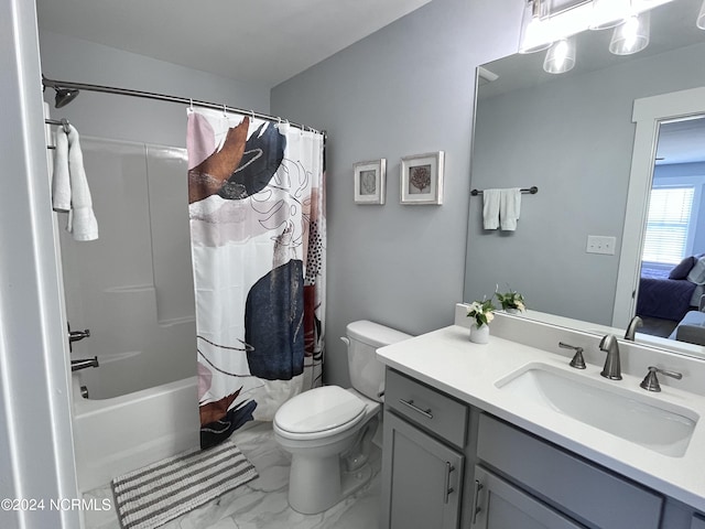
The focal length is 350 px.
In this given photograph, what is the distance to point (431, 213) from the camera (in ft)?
5.73

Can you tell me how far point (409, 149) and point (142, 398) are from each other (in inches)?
74.8

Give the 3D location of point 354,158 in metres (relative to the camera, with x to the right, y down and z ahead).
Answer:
(0.01, -0.65, 2.13)

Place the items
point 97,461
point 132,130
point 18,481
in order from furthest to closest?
point 132,130 > point 97,461 > point 18,481

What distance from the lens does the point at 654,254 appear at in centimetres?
115

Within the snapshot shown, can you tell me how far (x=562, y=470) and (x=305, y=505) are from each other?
1232 mm

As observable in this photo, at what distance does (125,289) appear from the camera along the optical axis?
243 centimetres

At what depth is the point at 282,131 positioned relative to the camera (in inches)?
77.6

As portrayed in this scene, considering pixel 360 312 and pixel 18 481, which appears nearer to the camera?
pixel 18 481

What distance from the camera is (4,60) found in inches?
11.6

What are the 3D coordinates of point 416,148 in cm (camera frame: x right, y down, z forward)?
(33, -59, 177)

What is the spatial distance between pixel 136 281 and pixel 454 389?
2.34m

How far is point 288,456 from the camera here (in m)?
2.01

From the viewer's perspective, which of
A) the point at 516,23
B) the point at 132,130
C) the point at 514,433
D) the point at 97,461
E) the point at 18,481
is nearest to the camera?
the point at 18,481

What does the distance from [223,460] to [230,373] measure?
48 centimetres

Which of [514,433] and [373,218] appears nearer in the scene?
[514,433]

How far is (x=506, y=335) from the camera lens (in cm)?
150

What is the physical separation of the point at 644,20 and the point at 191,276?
2847 mm

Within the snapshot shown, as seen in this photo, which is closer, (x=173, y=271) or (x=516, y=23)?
(x=516, y=23)

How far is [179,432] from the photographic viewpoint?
1.97 meters

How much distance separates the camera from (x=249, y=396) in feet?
6.86

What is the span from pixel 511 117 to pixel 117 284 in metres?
2.59

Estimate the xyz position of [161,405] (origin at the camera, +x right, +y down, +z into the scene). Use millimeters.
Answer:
(-1028, 755, 1876)
